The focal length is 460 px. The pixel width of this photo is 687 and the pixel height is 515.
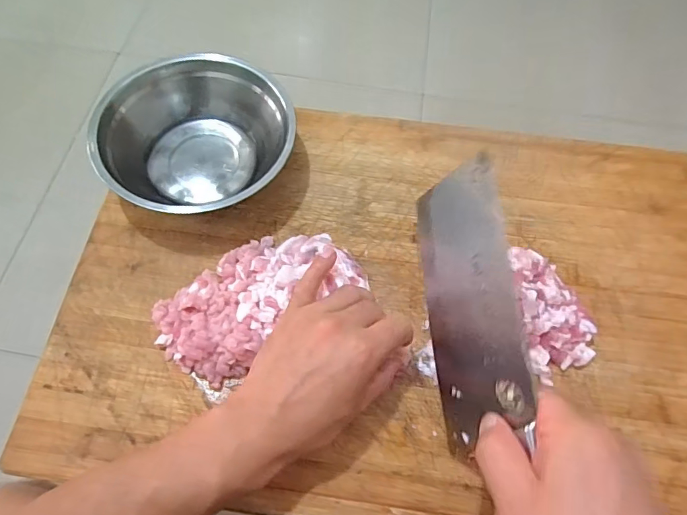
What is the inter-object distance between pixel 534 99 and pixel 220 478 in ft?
4.485

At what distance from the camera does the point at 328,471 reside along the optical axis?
0.348 metres

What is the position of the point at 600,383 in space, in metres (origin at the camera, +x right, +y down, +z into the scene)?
(0.208, 0.103, 0.395)

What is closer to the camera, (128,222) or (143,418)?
(143,418)

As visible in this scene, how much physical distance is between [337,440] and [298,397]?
3.50 inches

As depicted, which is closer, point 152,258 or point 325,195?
point 152,258

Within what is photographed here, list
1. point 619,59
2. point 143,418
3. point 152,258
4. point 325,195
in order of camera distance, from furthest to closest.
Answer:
point 619,59 > point 325,195 > point 152,258 > point 143,418

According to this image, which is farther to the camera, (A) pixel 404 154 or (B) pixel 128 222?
(A) pixel 404 154

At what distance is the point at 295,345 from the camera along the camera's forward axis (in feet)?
1.023

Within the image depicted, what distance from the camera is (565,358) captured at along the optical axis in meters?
0.394

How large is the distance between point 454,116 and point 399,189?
3.394 feet

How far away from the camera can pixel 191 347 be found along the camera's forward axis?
0.356m

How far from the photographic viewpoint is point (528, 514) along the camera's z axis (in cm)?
22.5

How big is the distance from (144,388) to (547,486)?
0.943 ft

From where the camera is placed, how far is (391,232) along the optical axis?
0.448 metres

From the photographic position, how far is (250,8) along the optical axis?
4.142ft

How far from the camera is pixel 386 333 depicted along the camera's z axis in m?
0.319

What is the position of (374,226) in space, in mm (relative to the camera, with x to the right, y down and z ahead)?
(28, -30, 448)

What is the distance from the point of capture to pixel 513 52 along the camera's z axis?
135.4 centimetres

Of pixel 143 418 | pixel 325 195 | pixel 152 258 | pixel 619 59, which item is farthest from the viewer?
pixel 619 59

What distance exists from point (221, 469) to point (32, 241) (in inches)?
34.15

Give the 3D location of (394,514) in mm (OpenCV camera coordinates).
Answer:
(36, 186, 337)

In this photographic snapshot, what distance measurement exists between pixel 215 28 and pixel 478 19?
74.7 centimetres
